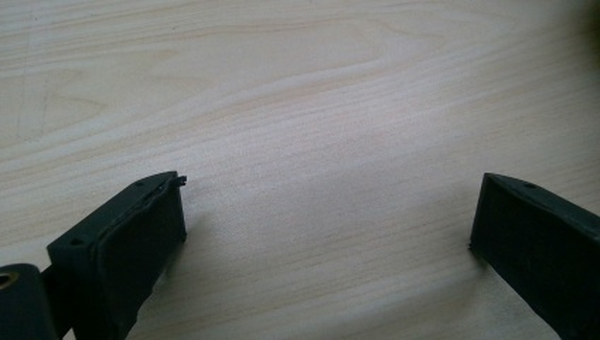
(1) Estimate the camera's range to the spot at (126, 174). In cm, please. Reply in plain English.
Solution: From the viewpoint of this photo, the spot at (126, 174) is 10.9 cm away.
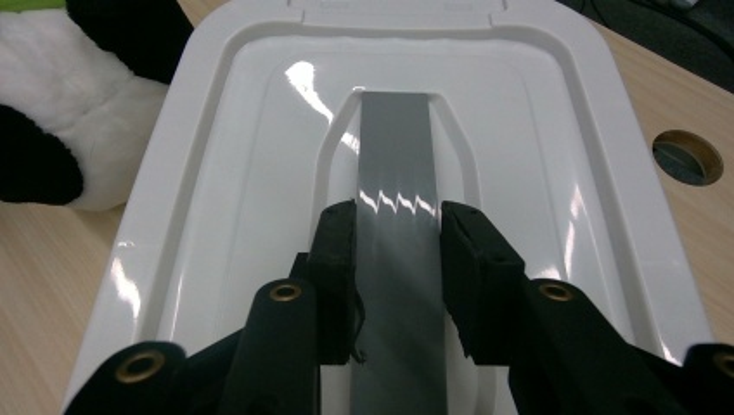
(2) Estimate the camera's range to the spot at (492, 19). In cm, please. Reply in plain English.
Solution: From the viewpoint of this photo, the spot at (492, 19) is 18.7 cm away.
